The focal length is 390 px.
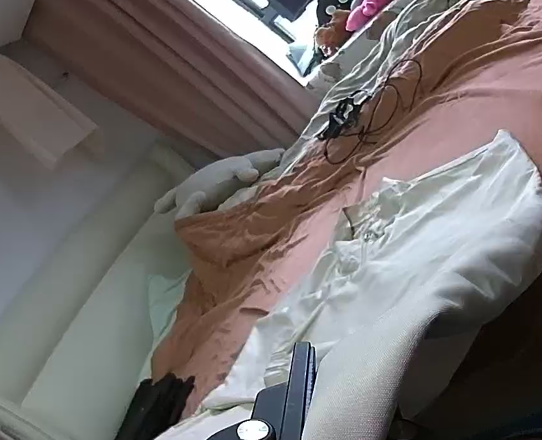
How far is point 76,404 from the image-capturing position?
118.6 centimetres

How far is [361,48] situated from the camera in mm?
1797

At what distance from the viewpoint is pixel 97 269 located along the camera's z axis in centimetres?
166.8

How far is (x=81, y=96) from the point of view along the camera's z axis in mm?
2192

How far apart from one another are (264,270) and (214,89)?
1.238 meters

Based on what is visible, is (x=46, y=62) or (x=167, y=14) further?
(x=46, y=62)

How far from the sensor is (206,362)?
40.65 inches

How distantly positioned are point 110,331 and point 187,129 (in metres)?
1.228

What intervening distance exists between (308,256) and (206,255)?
0.647 m

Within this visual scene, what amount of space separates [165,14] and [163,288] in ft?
4.536

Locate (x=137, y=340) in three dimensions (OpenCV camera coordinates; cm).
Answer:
(-54.4, 46.7, 146.4)

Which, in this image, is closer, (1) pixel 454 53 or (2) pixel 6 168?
(1) pixel 454 53

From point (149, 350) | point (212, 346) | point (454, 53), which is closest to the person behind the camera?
point (454, 53)

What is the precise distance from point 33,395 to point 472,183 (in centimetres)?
147.6

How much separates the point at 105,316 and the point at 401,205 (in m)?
1.322

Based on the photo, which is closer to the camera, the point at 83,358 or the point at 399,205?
the point at 399,205

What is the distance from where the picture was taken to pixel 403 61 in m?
1.039

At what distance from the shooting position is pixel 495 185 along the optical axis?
415mm

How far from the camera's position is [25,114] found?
5.642ft

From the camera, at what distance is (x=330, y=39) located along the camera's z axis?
6.927 ft

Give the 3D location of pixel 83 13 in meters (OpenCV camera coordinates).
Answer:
(-1.137, -1.232, 1.905)

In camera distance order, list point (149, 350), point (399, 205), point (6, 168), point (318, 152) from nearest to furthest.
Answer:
point (399, 205) < point (318, 152) < point (149, 350) < point (6, 168)

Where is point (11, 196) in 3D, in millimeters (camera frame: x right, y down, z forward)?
(-1288, -147, 1635)
